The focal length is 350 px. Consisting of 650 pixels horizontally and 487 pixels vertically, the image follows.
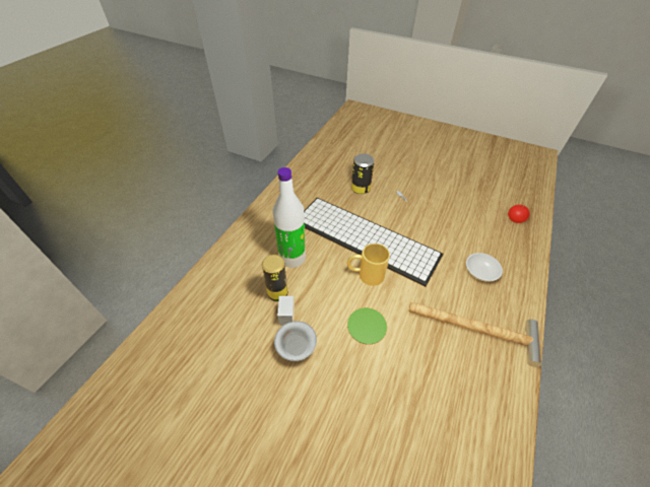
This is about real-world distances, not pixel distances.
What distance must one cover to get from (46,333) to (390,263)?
1393mm

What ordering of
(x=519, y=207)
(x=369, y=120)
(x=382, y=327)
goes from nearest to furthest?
(x=382, y=327), (x=519, y=207), (x=369, y=120)

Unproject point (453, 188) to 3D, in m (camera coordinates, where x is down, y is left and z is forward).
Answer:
(-0.191, -0.443, 1.193)

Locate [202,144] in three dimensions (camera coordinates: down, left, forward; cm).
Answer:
(-74.7, 92.3, 261.0)

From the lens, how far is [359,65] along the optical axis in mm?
1470

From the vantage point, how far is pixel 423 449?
0.68 metres

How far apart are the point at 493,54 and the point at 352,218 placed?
80.7 cm

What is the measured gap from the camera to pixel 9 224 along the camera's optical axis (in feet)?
3.71

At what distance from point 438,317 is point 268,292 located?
42.2 centimetres

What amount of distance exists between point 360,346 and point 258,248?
1.335 ft

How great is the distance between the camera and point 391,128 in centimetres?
144.0

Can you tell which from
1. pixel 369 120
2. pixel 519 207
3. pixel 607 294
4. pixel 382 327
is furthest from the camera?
pixel 607 294

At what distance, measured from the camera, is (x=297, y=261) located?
3.099ft

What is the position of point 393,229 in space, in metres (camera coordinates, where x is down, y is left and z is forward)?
(-0.042, -0.210, 1.061)

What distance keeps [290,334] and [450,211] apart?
0.65 meters

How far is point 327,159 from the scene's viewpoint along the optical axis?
4.236 feet

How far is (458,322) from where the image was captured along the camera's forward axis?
0.83m

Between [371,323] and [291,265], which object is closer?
[371,323]

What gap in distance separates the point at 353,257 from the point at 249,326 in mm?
310

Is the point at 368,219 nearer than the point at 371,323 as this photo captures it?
No

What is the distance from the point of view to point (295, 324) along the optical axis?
0.82m

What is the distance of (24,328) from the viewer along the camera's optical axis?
129.4cm
